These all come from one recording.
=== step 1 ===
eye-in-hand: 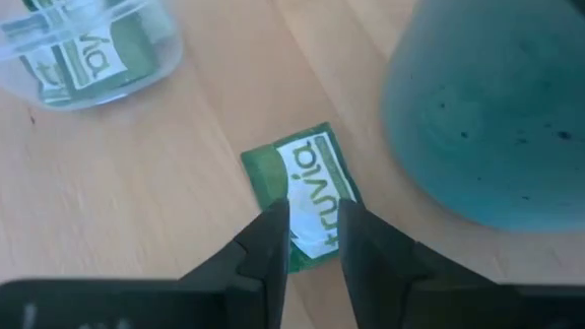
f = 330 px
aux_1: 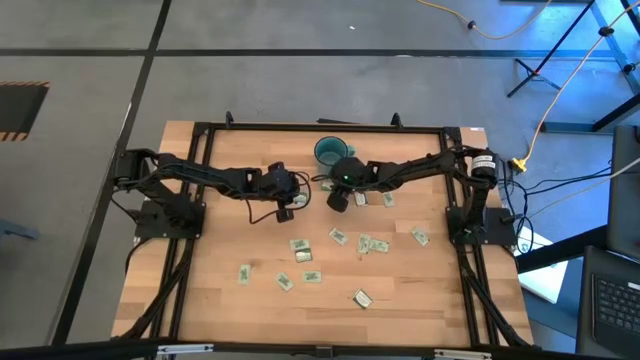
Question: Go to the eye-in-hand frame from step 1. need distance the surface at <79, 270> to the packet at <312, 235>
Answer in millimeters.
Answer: 89

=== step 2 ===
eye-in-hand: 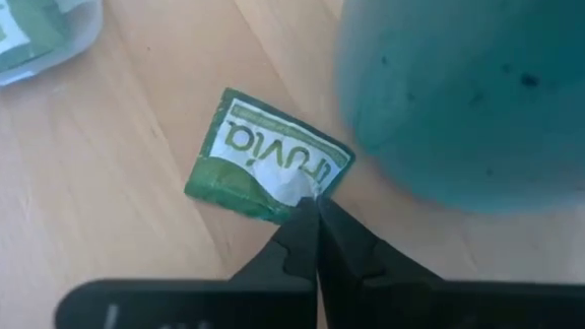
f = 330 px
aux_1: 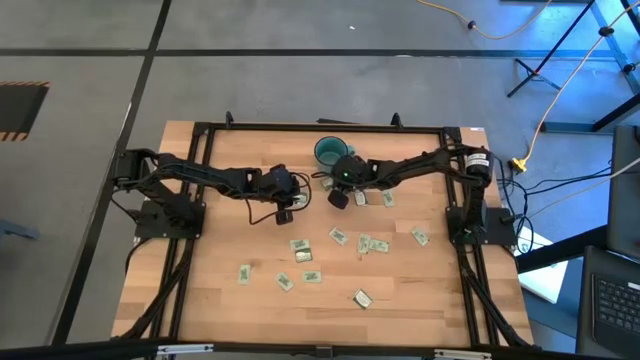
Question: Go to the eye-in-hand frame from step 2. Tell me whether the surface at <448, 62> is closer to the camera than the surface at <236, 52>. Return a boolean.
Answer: True

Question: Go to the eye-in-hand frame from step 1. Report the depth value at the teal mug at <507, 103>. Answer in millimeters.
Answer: 69

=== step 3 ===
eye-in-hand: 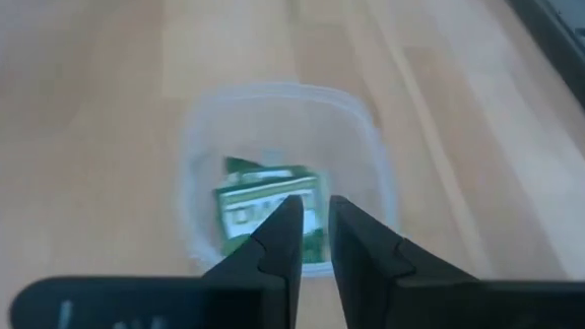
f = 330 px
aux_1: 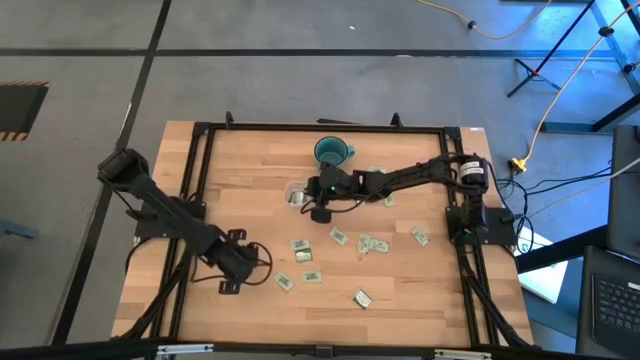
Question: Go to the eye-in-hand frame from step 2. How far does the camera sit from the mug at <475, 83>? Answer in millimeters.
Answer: 58

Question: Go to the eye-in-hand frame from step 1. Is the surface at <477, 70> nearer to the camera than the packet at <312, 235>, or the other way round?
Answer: surface at <477, 70>

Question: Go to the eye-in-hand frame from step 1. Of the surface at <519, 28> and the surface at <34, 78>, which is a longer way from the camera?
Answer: surface at <34, 78>

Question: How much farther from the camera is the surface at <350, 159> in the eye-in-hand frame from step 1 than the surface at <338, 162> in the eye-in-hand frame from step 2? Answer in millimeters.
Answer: 23

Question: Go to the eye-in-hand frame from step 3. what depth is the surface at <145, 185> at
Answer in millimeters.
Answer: 175

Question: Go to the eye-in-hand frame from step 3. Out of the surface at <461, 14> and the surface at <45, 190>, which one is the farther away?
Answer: surface at <461, 14>

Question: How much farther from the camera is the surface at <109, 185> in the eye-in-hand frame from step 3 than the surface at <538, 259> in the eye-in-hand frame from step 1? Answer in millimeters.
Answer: 43

